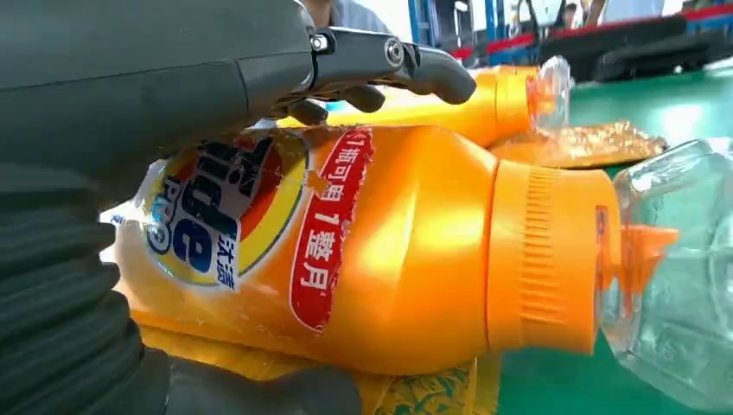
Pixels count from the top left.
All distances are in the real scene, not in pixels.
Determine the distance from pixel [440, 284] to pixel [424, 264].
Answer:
Around 7 mm.
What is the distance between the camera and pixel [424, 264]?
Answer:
Around 108 mm.
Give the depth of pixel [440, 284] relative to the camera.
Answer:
Around 108 mm.
